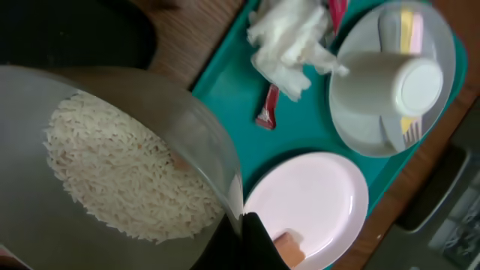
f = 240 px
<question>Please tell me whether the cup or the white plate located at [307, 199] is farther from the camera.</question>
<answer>The white plate.</answer>
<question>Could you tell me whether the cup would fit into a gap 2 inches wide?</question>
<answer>No.</answer>
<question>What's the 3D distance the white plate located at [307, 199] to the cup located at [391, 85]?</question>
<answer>~7.0 inches.</answer>
